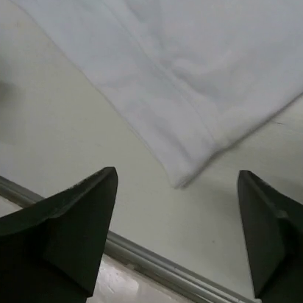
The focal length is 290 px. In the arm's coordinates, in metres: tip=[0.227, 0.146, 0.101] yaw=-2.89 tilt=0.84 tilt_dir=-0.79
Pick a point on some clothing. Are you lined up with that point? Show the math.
Clothing: at (196, 67)
Spot straight below the gripper: (237, 147)
Error right in the image ≈ -0.035 m
Error up in the image ≈ 0.062 m
Image right, in the arm's axes = (cos(yaw), sin(yaw)) = (cos(-2.89), sin(-2.89)) = (-0.969, -0.249)
Image up, in the arm's axes = (-sin(yaw), cos(yaw)) = (0.249, -0.969)
Move = error right · image right + error up · image up = -0.035 · (-0.969, -0.249) + 0.062 · (0.249, -0.969) = (0.049, -0.051) m
New position = tip + move = (0.227, 0.146) + (0.049, -0.051) = (0.276, 0.095) m
Length of the move = √(0.049² + (-0.051)²) = 0.071 m
Lined up (within 0.02 m)? 0.071 ≥ 0.02, so no
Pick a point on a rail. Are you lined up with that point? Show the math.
Rail: at (167, 273)
Spot straight below the gripper: (237, 147)
Error right in the image ≈ -0.071 m
Error up in the image ≈ -0.138 m
Image right, in the arm's axes = (cos(yaw), sin(yaw)) = (cos(-2.89), sin(-2.89)) = (-0.969, -0.249)
Image up, in the arm's axes = (-sin(yaw), cos(yaw)) = (0.249, -0.969)
Move = error right · image right + error up · image up = -0.071 · (-0.969, -0.249) + (-0.138) · (0.249, -0.969) = (0.034, 0.151) m
New position = tip + move = (0.227, 0.146) + (0.034, 0.151) = (0.261, 0.297) m
Length of the move = √(0.034² + 0.151²) = 0.155 m
Lined up (within 0.02 m)? 0.155 ≥ 0.02, so no
